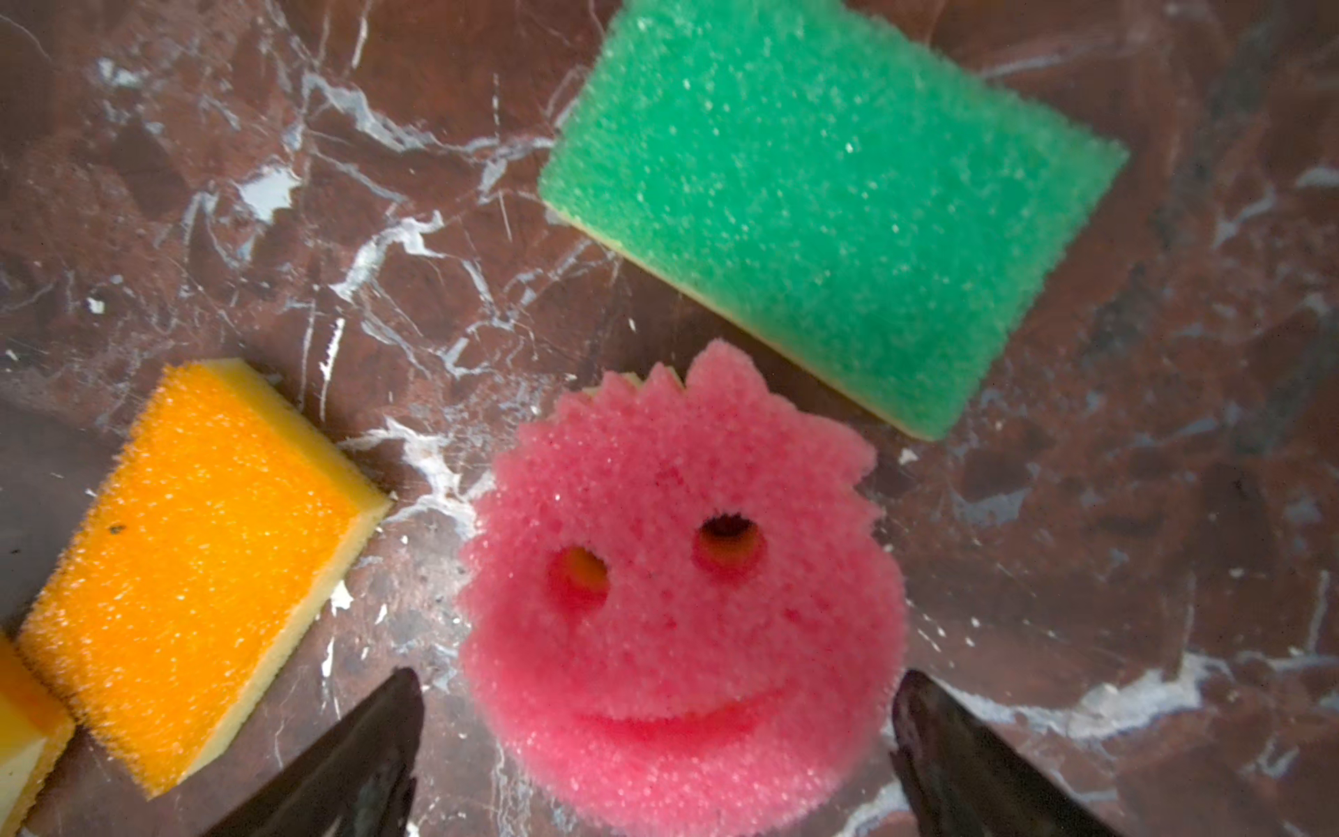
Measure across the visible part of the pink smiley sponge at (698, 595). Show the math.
Physical size ≈ 10.0 cm
Edge pixels: (462, 646), (890, 554)
Apparent size = √((890 - 462)² + (646 - 554)²) = 438 px
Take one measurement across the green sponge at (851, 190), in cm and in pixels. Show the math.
Physical size ≈ 11.4 cm
Edge pixels: (604, 40), (1033, 301)
Apparent size = √((1033 - 604)² + (301 - 40)²) = 502 px
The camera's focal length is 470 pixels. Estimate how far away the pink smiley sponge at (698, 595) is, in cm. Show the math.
Distance = focal length · physical size / apparent size = 470 · 10.0 / 438 = 10.7 cm
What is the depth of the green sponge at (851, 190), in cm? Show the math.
Distance = focal length · physical size / apparent size = 470 · 11.4 / 502 = 10.7 cm
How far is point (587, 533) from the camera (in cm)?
10.5
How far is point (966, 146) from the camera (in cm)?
10.3
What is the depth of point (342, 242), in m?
0.15
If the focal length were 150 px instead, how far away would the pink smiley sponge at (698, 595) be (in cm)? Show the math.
Distance = focal length · physical size / apparent size = 150 · 10.0 / 438 = 3.4 cm
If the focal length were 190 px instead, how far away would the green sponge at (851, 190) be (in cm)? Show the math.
Distance = focal length · physical size / apparent size = 190 · 11.4 / 502 = 4.3 cm
